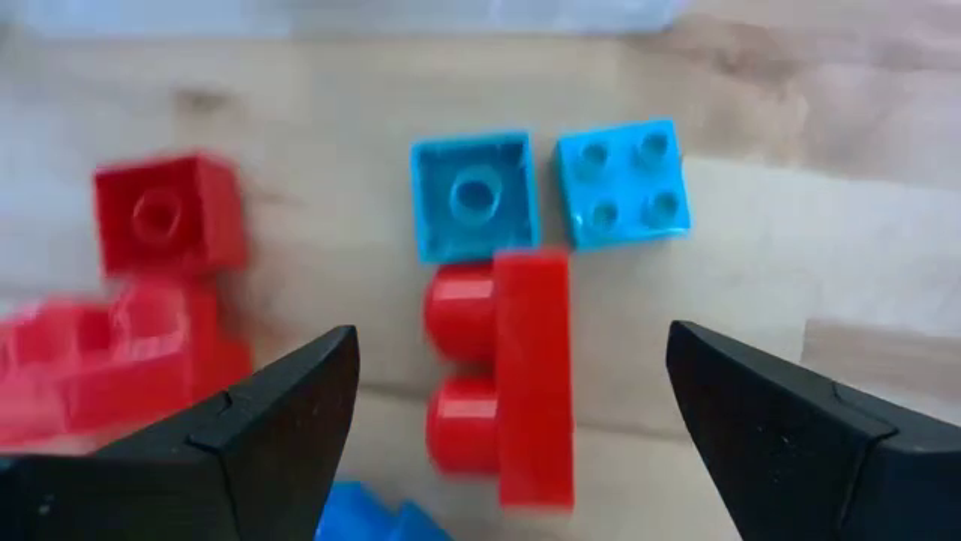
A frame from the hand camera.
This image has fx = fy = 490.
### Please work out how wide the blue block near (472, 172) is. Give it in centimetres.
3.2 cm

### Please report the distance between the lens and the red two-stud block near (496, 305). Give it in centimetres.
12.1 cm

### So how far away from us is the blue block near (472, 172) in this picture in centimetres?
13.3 cm

